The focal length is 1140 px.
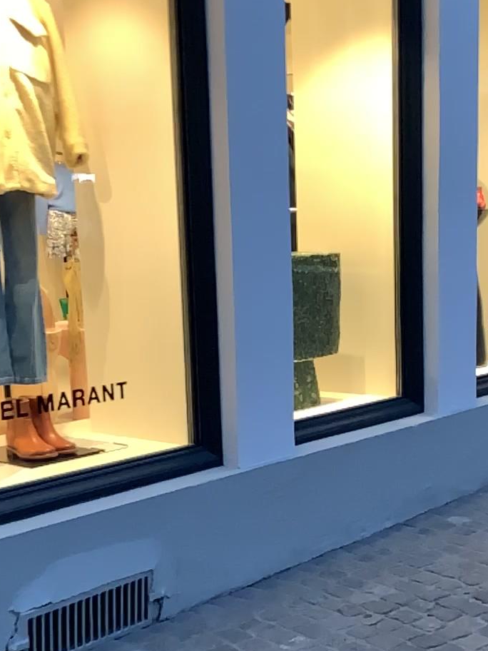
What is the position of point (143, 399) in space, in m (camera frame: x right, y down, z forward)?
(-0.37, 0.27, 4.17)

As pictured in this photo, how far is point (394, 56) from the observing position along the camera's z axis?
187 inches

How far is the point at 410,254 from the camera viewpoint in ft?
15.7

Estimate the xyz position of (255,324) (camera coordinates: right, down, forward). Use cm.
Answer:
(4, 0, 388)

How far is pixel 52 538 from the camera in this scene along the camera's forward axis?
3.27 metres

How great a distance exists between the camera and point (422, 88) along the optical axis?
4.71 meters

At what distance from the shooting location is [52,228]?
409 centimetres

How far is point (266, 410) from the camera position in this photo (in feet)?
12.9

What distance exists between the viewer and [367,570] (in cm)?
397

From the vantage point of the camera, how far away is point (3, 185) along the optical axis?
3.79 meters

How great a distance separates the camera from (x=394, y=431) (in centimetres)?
459

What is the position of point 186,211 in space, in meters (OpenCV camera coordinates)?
(-0.19, -0.38, 3.91)
